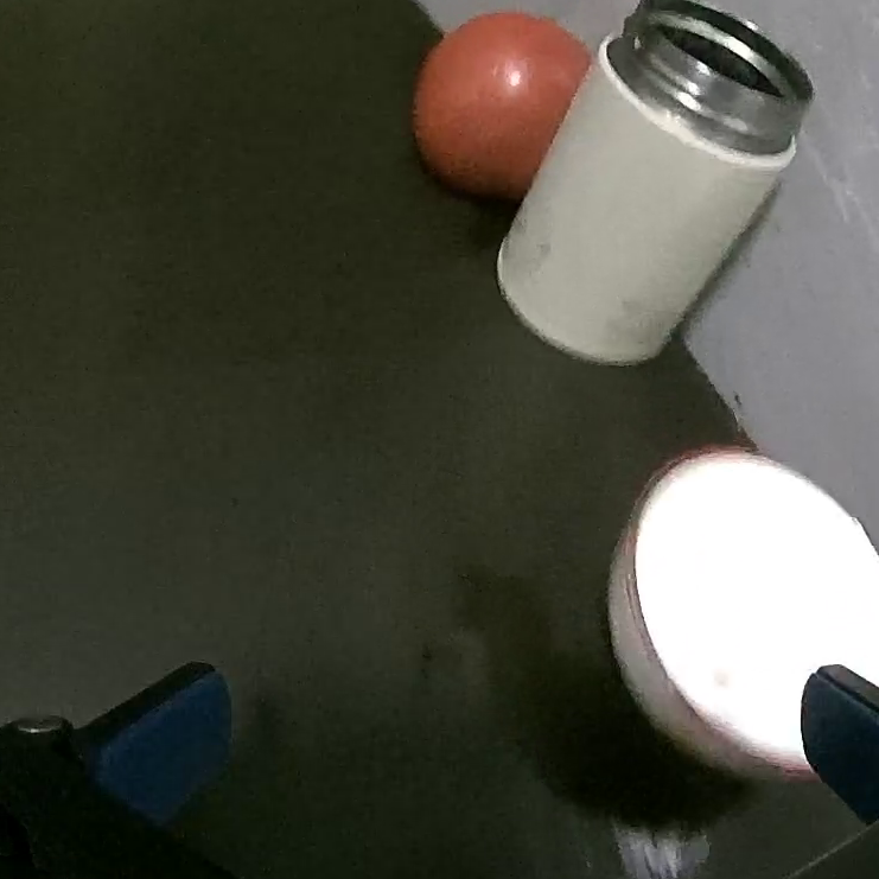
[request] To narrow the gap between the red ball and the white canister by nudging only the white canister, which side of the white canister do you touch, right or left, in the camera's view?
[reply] right
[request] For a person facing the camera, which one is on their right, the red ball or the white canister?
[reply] the red ball
